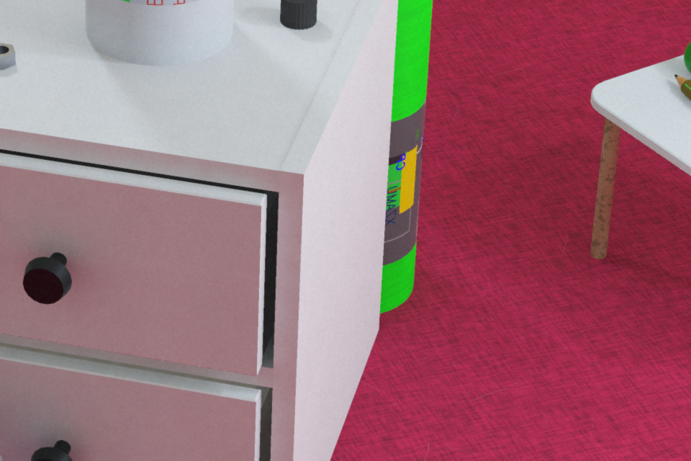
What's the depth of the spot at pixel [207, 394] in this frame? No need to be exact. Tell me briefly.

Estimated at 1.5 m.

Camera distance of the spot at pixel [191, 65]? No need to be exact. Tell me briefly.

About 1.5 m from the camera.

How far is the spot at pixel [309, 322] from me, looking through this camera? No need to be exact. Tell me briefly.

Depth: 1.5 m.

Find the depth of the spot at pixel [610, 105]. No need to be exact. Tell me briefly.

It's roughly 1.8 m from the lens.

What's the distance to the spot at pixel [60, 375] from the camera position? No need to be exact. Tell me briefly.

That's 1.5 m.

